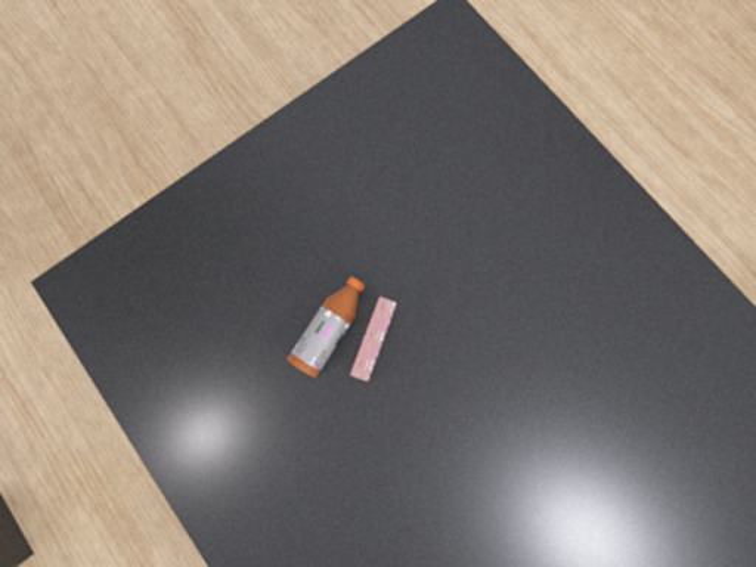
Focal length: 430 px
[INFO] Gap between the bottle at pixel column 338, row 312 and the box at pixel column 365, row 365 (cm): 3.3 cm
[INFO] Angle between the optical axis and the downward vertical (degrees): 10 deg
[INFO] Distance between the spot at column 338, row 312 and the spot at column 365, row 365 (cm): 10.4 cm
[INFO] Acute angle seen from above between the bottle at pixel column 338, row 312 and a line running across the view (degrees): 57 deg
